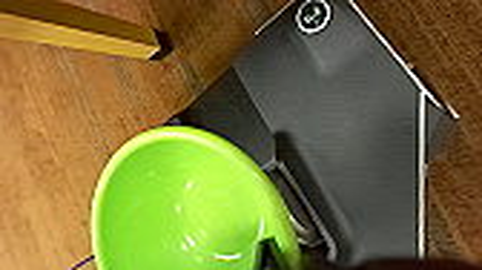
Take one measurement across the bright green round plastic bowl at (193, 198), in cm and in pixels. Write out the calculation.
True span: about 10.0 cm
Opposite edges: (96, 198), (276, 198)
Span in the image = 276 - 96 = 180 px
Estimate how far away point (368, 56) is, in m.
0.380
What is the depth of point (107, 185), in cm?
14.5
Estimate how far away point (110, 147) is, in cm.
118.3
